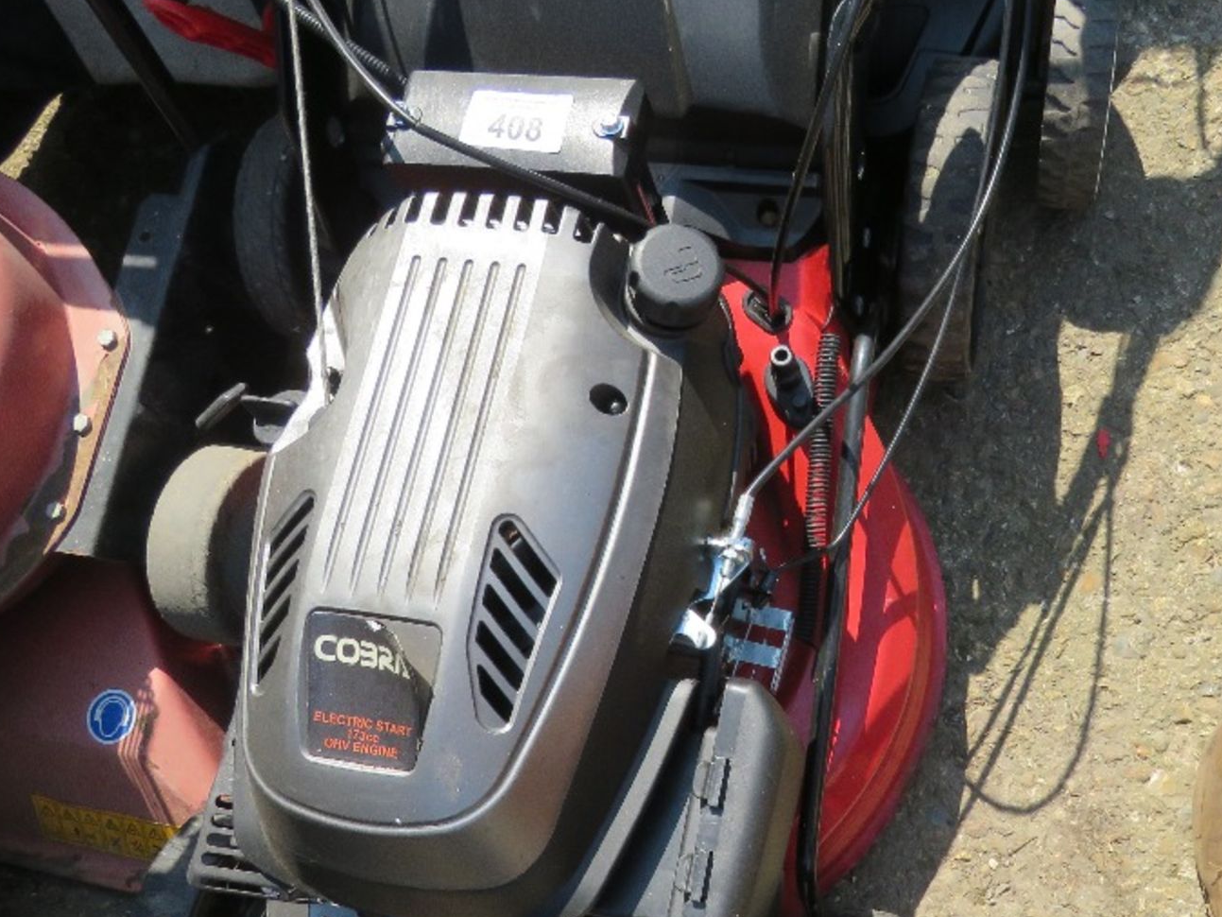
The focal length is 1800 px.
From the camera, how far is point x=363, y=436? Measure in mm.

902 mm

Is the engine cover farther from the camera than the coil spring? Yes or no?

no

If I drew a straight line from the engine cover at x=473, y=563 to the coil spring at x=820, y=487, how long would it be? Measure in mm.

239 mm

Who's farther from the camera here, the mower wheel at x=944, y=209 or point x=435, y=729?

the mower wheel at x=944, y=209

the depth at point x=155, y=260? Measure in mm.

1166 mm

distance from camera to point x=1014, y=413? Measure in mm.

1253 mm

